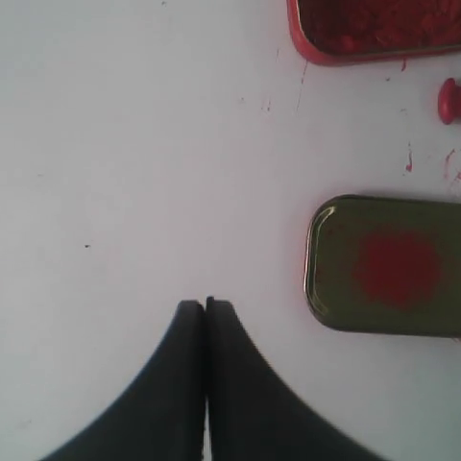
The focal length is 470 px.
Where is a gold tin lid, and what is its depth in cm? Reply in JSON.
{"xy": [396, 266], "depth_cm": 31.1}
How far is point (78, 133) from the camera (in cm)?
29.5
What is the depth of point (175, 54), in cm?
30.1
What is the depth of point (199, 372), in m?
0.086
